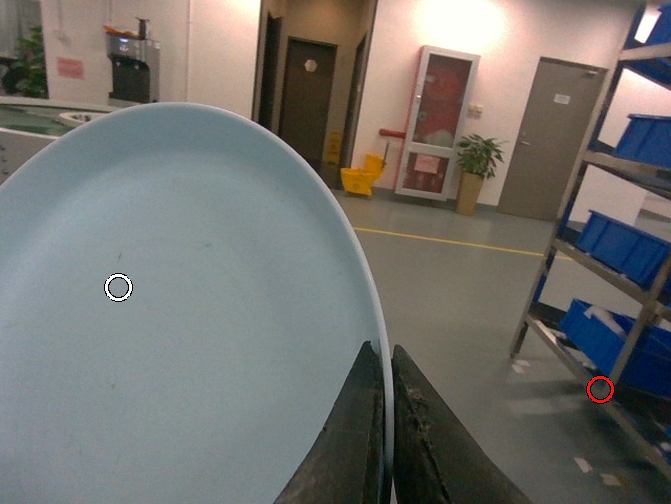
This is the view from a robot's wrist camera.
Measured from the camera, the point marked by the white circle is 141 mm away.
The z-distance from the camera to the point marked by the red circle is 1602 mm.
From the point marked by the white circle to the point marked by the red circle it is 1872 mm.
